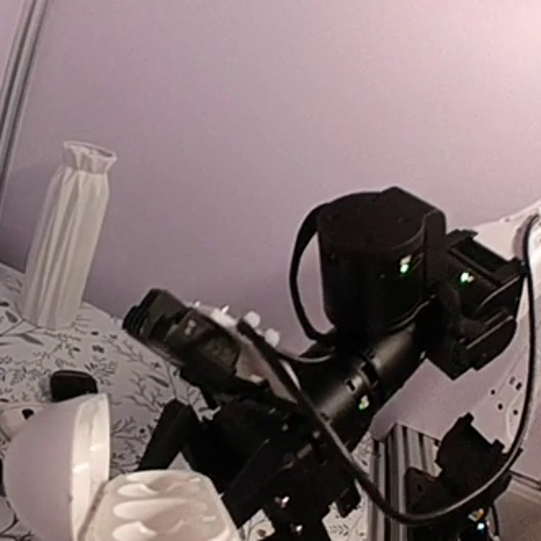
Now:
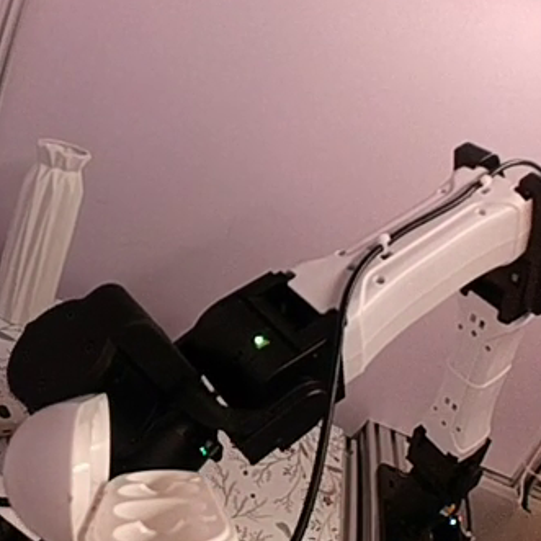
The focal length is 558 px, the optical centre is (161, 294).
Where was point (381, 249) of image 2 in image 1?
moved
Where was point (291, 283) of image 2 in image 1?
moved
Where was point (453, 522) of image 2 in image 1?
[481, 526]
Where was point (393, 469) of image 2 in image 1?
[421, 473]
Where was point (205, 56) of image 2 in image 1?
[230, 56]
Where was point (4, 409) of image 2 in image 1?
[30, 413]
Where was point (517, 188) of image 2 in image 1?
moved
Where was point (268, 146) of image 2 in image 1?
[295, 147]
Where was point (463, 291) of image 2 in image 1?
moved
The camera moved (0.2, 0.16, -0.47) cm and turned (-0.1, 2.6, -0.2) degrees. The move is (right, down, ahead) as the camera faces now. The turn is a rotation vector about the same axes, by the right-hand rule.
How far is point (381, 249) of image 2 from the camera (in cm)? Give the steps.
Match in image 1: it moved, so can't triangulate
Estimated depth: about 31.4 cm
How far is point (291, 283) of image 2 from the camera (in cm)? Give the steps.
Match in image 1: it moved, so can't triangulate
Estimated depth: about 31.5 cm
